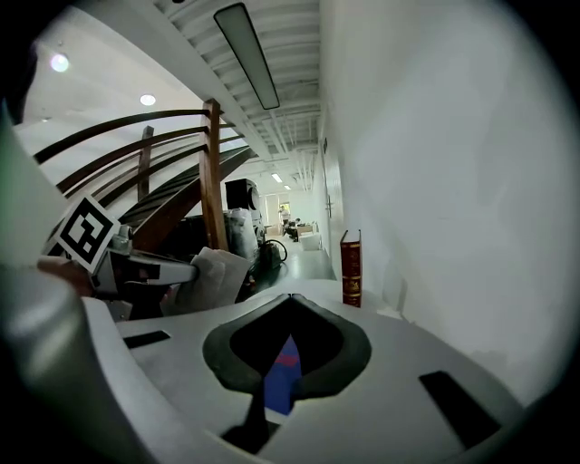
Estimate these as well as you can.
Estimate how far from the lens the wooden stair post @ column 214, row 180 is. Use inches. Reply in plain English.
The distance between the lens and the wooden stair post @ column 214, row 180 is 47.2 in.

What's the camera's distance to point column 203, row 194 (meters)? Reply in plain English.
Point column 203, row 194 has a depth from the camera of 1.181 m.

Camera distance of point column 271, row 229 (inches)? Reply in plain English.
The range from the camera to point column 271, row 229 is 162.2 in.

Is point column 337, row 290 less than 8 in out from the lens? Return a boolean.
false

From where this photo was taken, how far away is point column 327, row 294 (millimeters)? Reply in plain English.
In camera coordinates, point column 327, row 294 has a depth of 459 mm.

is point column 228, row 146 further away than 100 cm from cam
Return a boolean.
true

